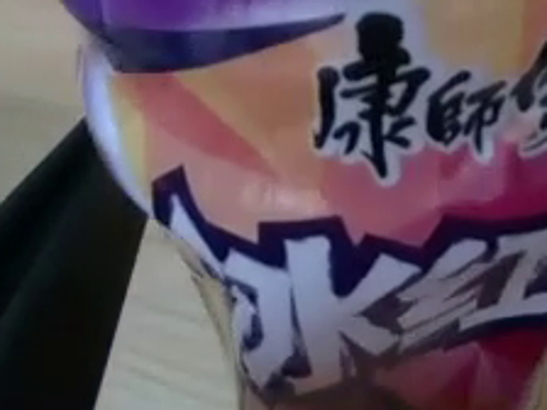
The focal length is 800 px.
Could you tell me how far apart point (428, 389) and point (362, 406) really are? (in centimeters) About 0.7 centimeters.
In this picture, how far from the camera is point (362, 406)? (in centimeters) 8.3 centimeters, roughly.
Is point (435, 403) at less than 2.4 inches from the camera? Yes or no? No
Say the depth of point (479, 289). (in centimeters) The depth is 6.9 centimeters.
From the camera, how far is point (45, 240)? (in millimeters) Somewhere near 96 millimeters.
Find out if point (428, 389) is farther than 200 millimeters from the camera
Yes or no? No
